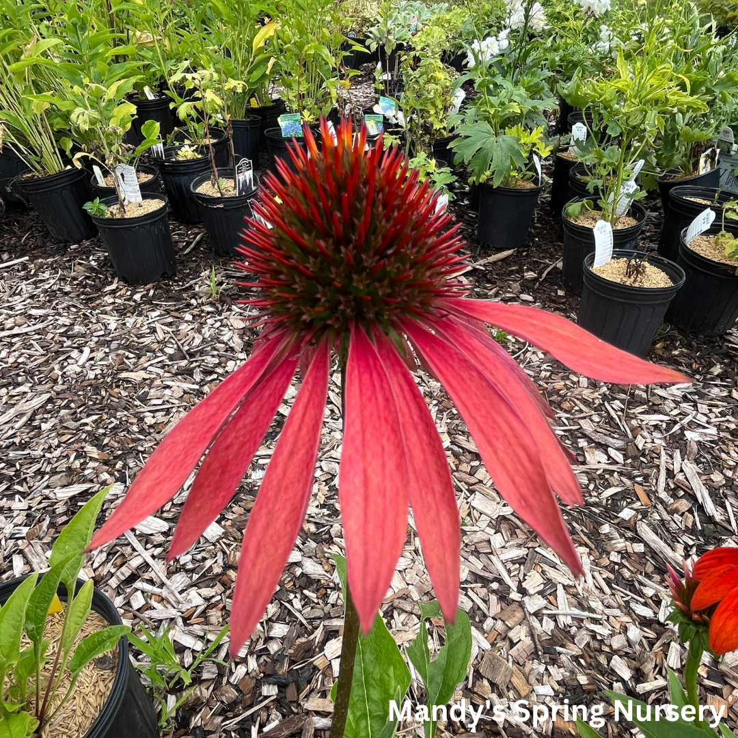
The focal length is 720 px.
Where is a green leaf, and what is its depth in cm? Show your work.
Pixel: (76, 538)
Endpoints: (61, 580), (108, 485)
Size in the image = sqrt((108 - 61)^2 + (580 - 485)^2) = 106 px
Actual size: about 8.7 cm
Depth = focal length * actual size / size in the image = 720 * 8.7 / 106 = 59.1 cm
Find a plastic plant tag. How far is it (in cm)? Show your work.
Pixel: (603, 243)
Endpoints: (601, 266), (603, 221)
Size in the image = sqrt((603 - 601)^2 + (266 - 221)^2) = 45 px
Actual size: about 7.3 cm
Depth = focal length * actual size / size in the image = 720 * 7.3 / 45 = 116.8 cm
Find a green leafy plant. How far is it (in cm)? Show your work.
Pixel: (169, 665)
Endpoints: (167, 628), (167, 724)
Size in the image = 724 - 628 = 96 px
Actual size: about 9.7 cm
Depth = focal length * actual size / size in the image = 720 * 9.7 / 96 = 72.7 cm
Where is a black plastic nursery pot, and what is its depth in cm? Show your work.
Pixel: (626, 304)
Endpoints: (583, 328), (683, 273)
Size in the image = sqrt((683 - 583)^2 + (328 - 273)^2) = 114 px
Actual size: about 18.7 cm
Depth = focal length * actual size / size in the image = 720 * 18.7 / 114 = 118.1 cm
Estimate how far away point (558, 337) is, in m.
0.43
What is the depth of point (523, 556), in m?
0.90
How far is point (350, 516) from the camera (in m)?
0.36
